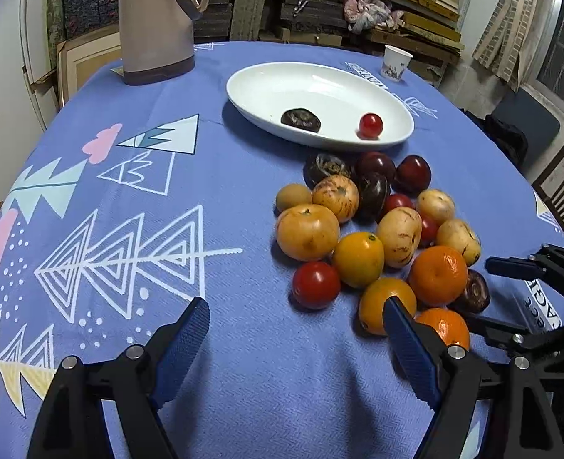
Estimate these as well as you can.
Question: Has the yellow tomato at pixel [379, 295] got more than 8 centimetres of space between it and the camera? Reply YES or NO.
Answer: YES.

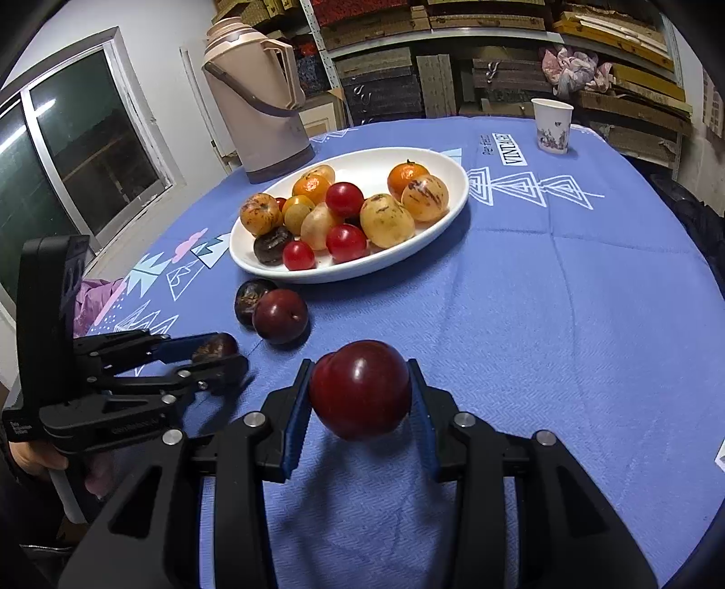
Question: Has the point at [475, 409] got more than 6.2 centimetres of space between it and the camera? Reply YES or NO.
Answer: YES.

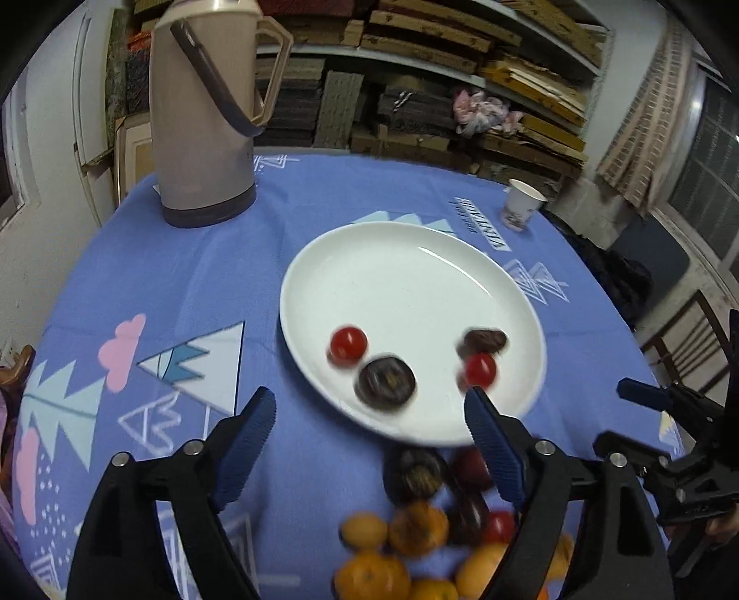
Question: Has the dark oblong fruit at pixel [485, 340] got more than 40 centimetres of space between it and the camera? Reply YES or NO.
Answer: NO.

